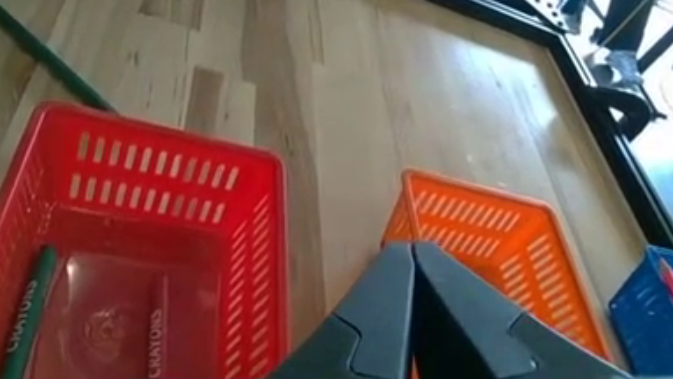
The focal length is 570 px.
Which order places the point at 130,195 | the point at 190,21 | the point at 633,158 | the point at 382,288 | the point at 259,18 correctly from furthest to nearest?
the point at 633,158 → the point at 259,18 → the point at 190,21 → the point at 130,195 → the point at 382,288

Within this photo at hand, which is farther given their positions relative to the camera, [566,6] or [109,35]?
[566,6]

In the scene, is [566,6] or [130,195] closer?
[130,195]

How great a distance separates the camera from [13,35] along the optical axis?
34.2 cm

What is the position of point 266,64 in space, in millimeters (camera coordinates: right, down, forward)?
(-52, -95, 427)

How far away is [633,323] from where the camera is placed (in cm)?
38.7

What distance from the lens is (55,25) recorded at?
1.189 ft

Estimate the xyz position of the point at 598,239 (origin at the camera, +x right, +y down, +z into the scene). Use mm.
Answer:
(219, 42, 466)

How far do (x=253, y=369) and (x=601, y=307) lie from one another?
0.288 metres

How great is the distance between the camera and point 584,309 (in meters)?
0.319

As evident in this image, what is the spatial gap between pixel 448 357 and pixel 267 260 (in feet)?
0.630

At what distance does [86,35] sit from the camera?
1.206 feet

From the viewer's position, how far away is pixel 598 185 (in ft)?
1.709

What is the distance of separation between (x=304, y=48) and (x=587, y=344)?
301 mm

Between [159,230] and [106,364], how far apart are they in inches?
2.87

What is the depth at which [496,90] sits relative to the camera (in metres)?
0.554

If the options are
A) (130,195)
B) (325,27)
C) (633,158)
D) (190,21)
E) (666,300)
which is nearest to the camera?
(130,195)

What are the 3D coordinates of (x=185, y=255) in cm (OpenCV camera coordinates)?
(-7.7, 3.3, 29.5)

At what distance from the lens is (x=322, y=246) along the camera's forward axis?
341mm

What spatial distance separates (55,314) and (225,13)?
27.6cm

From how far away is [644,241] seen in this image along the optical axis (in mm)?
493

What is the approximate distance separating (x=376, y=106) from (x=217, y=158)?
0.201 meters

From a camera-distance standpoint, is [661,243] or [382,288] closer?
[382,288]
